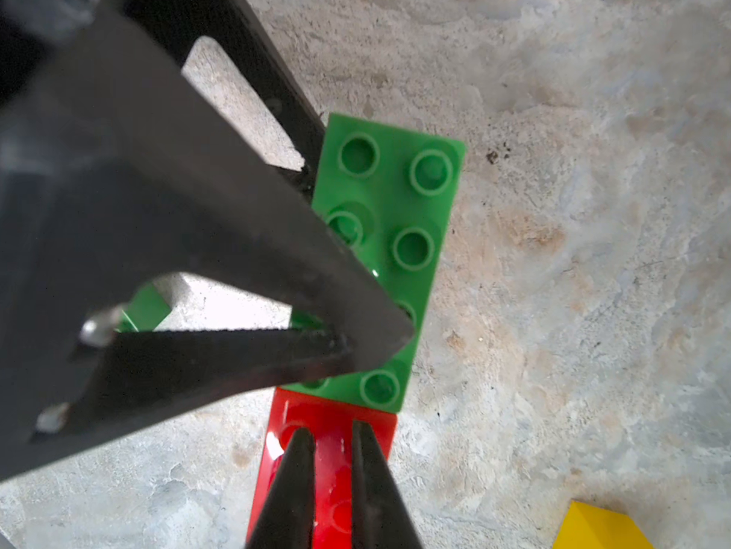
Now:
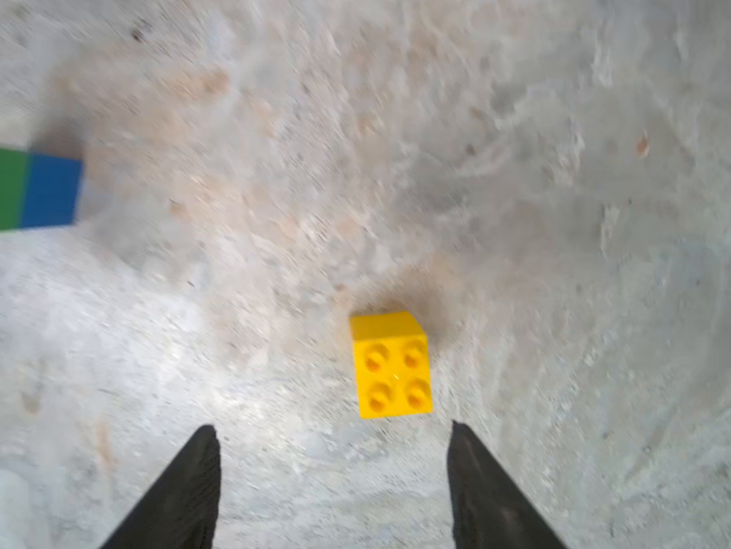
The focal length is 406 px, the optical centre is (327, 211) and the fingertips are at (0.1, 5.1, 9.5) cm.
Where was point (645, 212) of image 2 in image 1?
out of view
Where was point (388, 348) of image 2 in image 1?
out of view
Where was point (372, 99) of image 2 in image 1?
[696, 318]
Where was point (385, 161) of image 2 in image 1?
[676, 380]
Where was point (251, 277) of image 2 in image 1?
[498, 431]
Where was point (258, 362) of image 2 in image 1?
[469, 504]
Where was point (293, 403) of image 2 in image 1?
out of view
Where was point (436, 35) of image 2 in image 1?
out of view
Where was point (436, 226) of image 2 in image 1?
[692, 455]
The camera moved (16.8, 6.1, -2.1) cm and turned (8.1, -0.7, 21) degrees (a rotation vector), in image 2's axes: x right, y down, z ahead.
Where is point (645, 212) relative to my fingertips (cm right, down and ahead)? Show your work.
Match in image 1: out of view, so can't triangulate
Depth ~ 21.3 cm
Right of the camera = (x - centre x) * depth / focal length = (645 - 327) * 21.3 / 406 = 16.7 cm
Down from the camera = (y - centre y) * depth / focal length = (212 - 211) * 21.3 / 406 = 0.1 cm
Offset = (right, down, depth) - fingertips = (16.7, 0.1, 21.3) - (0.1, 5.1, 9.5) = (16.6, -5.0, 11.8) cm
Between the fingers? no
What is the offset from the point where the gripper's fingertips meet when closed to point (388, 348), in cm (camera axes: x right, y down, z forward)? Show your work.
Match in image 1: out of view, so can't triangulate
Depth ~ 17.5 cm
Right of the camera ~ 2.6 cm
Down from the camera ~ 5.5 cm
Offset = (right, down, depth) - fingertips = (2.6, 5.5, 17.5) - (0.1, 5.1, 9.5) = (2.5, 0.4, 8.0) cm
Between the fingers? no
